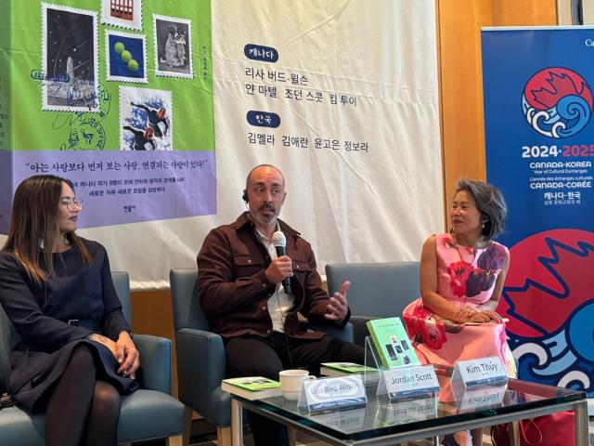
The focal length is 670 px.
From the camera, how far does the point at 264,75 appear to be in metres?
3.56

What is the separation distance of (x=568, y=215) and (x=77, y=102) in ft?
8.71

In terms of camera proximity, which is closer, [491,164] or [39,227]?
[39,227]

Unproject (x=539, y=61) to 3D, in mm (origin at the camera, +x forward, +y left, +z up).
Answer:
(3793, -1379, 915)

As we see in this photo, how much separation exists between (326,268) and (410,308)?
1.70 feet

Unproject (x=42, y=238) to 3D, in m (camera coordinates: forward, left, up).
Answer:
(2.52, 0.96, -0.06)

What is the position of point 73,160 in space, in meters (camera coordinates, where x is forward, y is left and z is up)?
(3.01, 1.01, 0.28)

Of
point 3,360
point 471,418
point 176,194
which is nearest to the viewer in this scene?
point 471,418

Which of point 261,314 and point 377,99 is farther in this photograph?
point 377,99

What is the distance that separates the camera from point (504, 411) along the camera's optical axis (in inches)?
71.2

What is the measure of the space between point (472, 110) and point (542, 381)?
178cm

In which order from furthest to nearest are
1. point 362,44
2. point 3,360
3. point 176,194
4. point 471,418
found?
point 362,44
point 176,194
point 3,360
point 471,418

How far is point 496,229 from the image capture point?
9.83 feet

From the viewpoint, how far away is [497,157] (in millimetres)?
3770

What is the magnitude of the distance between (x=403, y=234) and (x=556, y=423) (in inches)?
72.1

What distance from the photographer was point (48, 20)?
2.95 meters

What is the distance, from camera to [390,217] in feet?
12.9

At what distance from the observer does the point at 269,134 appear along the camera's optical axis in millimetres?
3570

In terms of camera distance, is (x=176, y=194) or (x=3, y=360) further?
(x=176, y=194)

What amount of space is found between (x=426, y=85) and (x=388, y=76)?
28 cm

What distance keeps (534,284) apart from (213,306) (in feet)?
6.25

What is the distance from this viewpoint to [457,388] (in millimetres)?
2029

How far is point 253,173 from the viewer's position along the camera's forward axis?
10.2 ft
